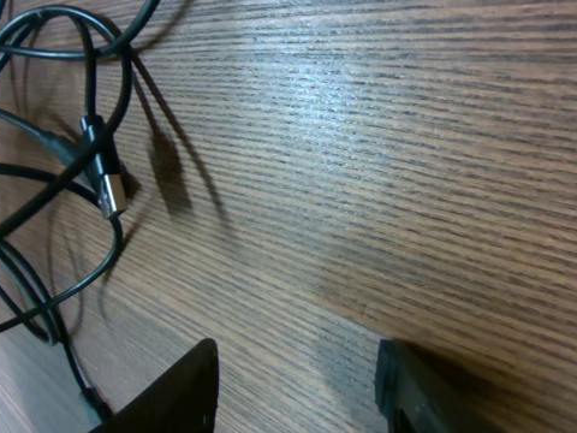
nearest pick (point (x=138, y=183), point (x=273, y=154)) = point (x=273, y=154)
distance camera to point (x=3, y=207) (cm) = 23.8
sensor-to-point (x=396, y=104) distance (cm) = 8.7
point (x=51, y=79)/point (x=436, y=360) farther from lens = point (x=51, y=79)
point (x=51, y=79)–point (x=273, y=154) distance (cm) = 13.4
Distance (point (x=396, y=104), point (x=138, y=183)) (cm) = 10.4
